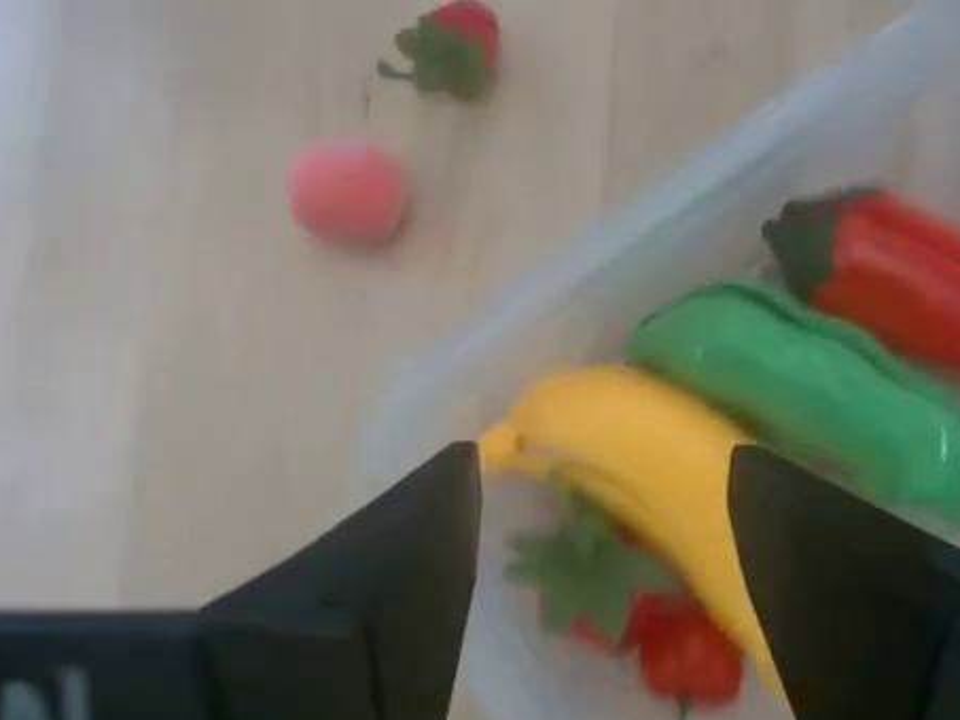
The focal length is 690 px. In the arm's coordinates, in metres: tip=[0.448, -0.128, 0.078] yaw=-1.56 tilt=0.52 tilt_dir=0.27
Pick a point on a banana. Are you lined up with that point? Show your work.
Banana: pixel (643, 477)
Where the gripper would land: (610, 492)
Gap right in the image: about 0.008 m
Gap up in the image: about 0.003 m
Image right, in the arm's axes = (cos(yaw), sin(yaw)) = (cos(-1.56), sin(-1.56)) = (0.011, -1.000)
Image up, in the arm's axes = (-sin(yaw), cos(yaw)) = (1.000, 0.011)
Move = gap right * image right + gap up * image up = 0.008 * (0.011, -1.000) + 0.003 * (1.000, 0.011) = (0.003, -0.008) m
Target = tip + move = (0.448, -0.128) + (0.003, -0.008) = (0.451, -0.136) m
Length of the move = sqrt(0.003^2 + (-0.008)^2) = 0.009 m
Lined up (within 0.02 m)? 0.009 < 0.02, so yes
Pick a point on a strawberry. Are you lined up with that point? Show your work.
Strawberry: pixel (585, 568)
Where the gripper would land: (610, 492)
Gap right in the image: about -0.005 m
Gap up in the image: about -0.018 m
Image right, in the arm's axes = (cos(yaw), sin(yaw)) = (cos(-1.56), sin(-1.56)) = (0.011, -1.000)
Image up, in the arm's axes = (-sin(yaw), cos(yaw)) = (1.000, 0.011)
Move = gap right * image right + gap up * image up = -0.005 * (0.011, -1.000) + (-0.018) * (1.000, 0.011) = (-0.018, 0.005) m
Target = tip + move = (0.448, -0.128) + (-0.018, 0.005) = (0.430, -0.123) m
Length of the move = sqrt((-0.018)^2 + 0.005^2) = 0.019 m
Lined up (within 0.02 m)? 0.019 < 0.02, so yes
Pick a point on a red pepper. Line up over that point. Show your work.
Red pepper: pixel (939, 308)
Where the gripper would land: (610, 492)
Gap right in the image: about 0.075 m
Gap up in the image: about 0.041 m
Image right, in the arm's axes = (cos(yaw), sin(yaw)) = (cos(-1.56), sin(-1.56)) = (0.011, -1.000)
Image up, in the arm's axes = (-sin(yaw), cos(yaw)) = (1.000, 0.011)
Move = gap right * image right + gap up * image up = 0.075 * (0.011, -1.000) + 0.041 * (1.000, 0.011) = (0.042, -0.075) m
Target = tip + move = (0.448, -0.128) + (0.042, -0.075) = (0.490, -0.203) m
Length of the move = sqrt(0.042^2 + (-0.075)^2) = 0.086 m
Already lined up (within 0.02 m)? 0.086 >= 0.02, so no
